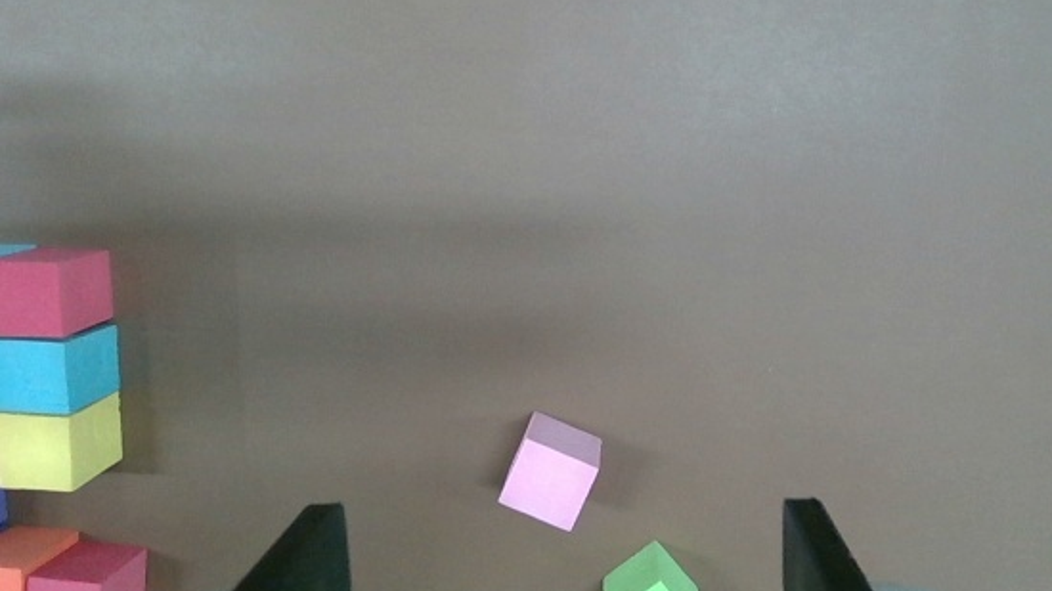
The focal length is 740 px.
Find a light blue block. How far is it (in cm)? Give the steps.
Location: (48, 375)
Edges: (58, 341), (61, 414)
Apparent size = √((61 − 58)² + (414 − 341)²) = 73 px
True size ≈ 5.9 cm
Distance from the camera = focal length × true size ÷ apparent size = 740 × 5.9 ÷ 73 = 59.8 cm
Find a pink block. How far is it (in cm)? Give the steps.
Location: (555, 467)
Edges: (533, 517), (572, 427)
Apparent size = √((572 − 533)² + (517 − 427)²) = 98 px
True size ≈ 7.6 cm
Distance from the camera = focal length × true size ÷ apparent size = 740 × 7.6 ÷ 98 = 57.4 cm
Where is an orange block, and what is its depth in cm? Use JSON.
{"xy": [31, 542], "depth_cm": 63.3}
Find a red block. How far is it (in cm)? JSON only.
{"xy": [58, 295], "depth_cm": 56.5}
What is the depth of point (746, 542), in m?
0.645
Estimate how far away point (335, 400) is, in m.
0.636
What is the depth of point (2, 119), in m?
0.606
